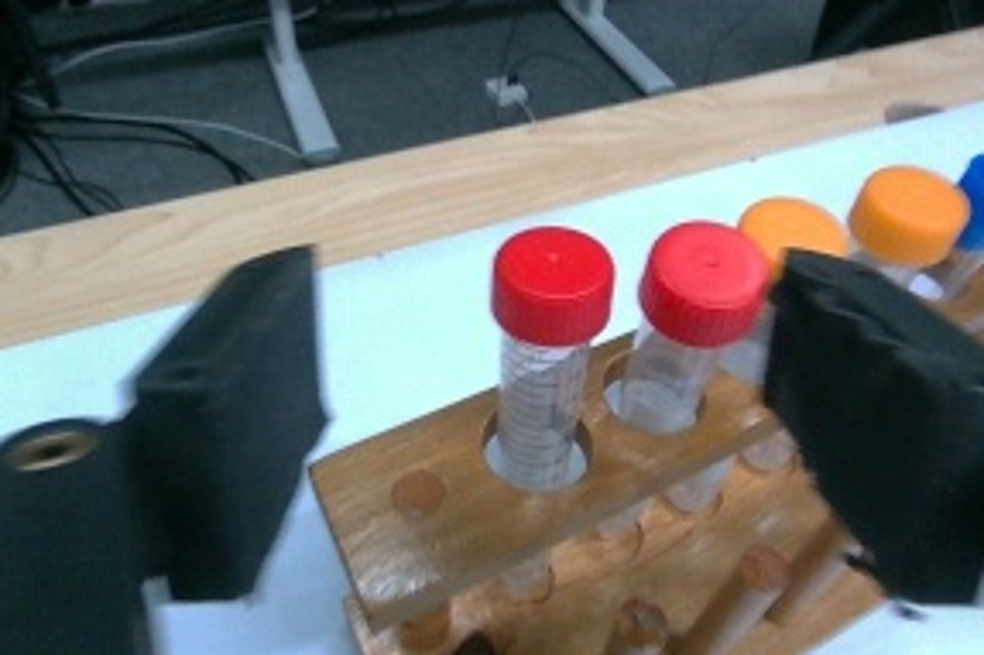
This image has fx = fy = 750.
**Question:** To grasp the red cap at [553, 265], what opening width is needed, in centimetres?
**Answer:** 1.8 cm

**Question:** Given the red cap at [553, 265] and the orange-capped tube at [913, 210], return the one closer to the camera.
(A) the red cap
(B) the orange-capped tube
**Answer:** A

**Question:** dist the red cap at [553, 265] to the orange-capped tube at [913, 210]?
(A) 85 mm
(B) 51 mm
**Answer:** A

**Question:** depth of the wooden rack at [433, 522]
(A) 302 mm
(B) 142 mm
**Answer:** B

